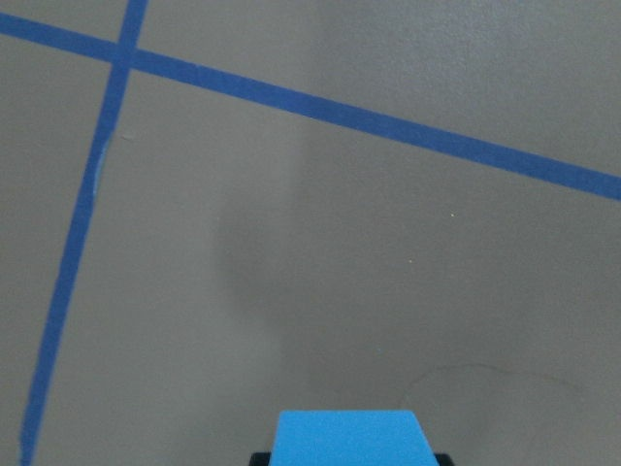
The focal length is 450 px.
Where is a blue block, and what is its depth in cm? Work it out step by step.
Position in the image: (311, 437)
Opposite edges: (276, 438), (425, 438)
Span in pixels = 425 - 276 = 149 px
True span ≈ 4.7 cm
Distance from the camera = focal length · true span / span in pixels = 450 · 4.7 / 149 = 14.2 cm
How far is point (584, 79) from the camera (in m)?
0.203
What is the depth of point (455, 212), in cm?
20.9
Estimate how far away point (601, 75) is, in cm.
20.3
